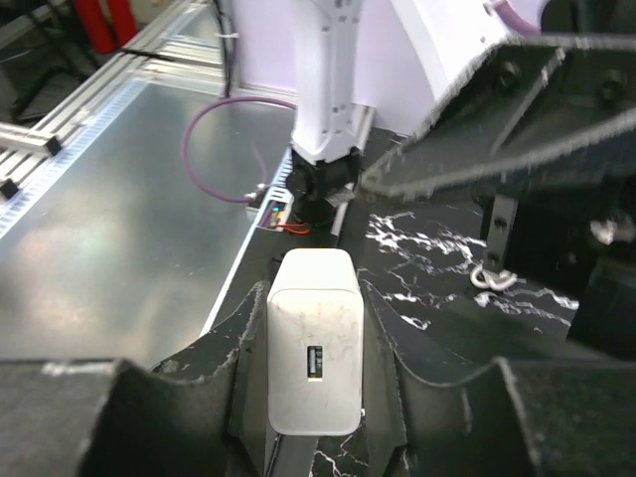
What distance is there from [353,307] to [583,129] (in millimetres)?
82

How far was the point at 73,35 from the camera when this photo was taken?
7.575 feet

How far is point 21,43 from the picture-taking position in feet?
7.537

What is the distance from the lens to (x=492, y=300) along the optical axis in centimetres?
53.3

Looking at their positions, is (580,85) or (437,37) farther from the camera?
(437,37)

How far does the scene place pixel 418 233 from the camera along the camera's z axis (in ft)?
1.969

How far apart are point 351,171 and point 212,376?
45.2 centimetres

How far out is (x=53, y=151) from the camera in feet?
2.181

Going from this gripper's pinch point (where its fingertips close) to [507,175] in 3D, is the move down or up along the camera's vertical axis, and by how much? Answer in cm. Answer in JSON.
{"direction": "up", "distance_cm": 3.6}

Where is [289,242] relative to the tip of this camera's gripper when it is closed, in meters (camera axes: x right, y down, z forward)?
(-0.046, -0.019, 0.422)

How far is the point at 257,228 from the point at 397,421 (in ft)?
1.733

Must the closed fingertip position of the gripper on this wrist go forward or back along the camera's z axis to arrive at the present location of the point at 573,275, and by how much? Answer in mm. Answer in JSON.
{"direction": "forward", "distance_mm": 24}

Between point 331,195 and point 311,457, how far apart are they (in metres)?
0.316

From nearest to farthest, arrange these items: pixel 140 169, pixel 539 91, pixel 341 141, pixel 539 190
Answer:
pixel 539 91 → pixel 539 190 → pixel 341 141 → pixel 140 169

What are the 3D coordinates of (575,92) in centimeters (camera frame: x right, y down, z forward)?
(8.1, -4.8, 12.2)

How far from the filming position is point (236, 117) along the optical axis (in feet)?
2.459

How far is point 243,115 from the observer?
0.755 meters

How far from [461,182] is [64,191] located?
690 mm

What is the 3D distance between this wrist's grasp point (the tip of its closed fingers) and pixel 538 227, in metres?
0.108

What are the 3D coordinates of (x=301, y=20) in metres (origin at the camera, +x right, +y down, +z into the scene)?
(-0.019, -0.207, 0.359)

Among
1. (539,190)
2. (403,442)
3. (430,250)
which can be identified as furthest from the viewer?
(430,250)

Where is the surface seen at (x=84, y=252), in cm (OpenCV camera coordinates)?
(-33.8, 1.5, 55.1)

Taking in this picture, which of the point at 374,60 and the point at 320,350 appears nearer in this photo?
the point at 320,350

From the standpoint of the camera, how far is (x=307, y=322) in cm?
12.4

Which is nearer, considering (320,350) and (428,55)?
(320,350)

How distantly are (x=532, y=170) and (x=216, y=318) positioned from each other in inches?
17.90

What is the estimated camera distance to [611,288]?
0.496 feet
